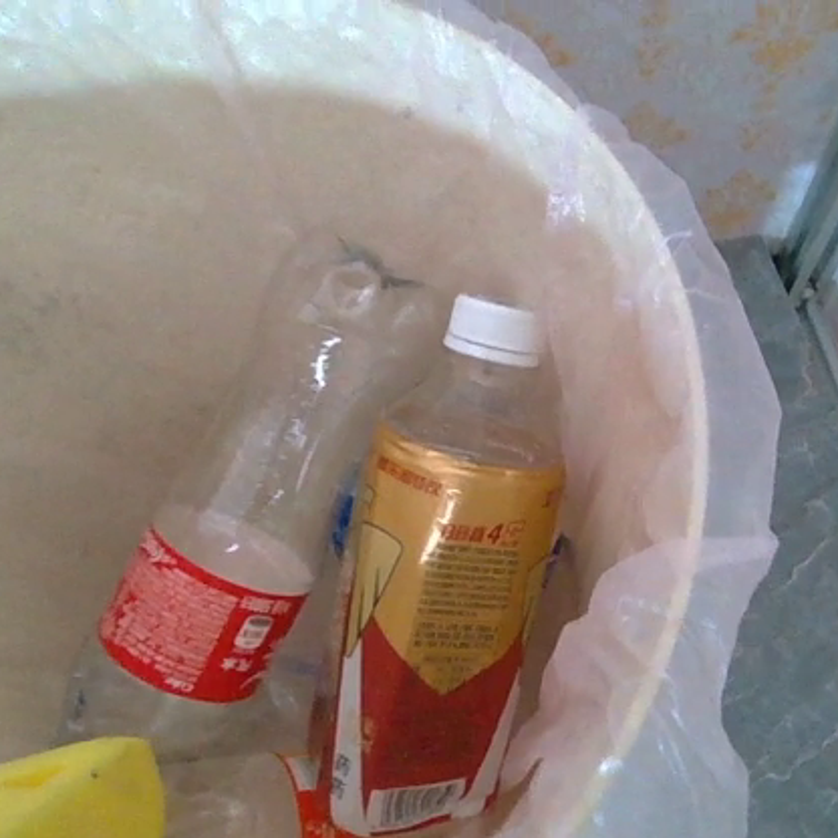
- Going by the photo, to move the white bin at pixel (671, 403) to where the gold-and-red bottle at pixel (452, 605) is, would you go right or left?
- left
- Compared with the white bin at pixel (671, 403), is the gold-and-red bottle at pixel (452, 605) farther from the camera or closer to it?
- farther
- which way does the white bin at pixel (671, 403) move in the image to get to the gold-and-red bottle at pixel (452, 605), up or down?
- down
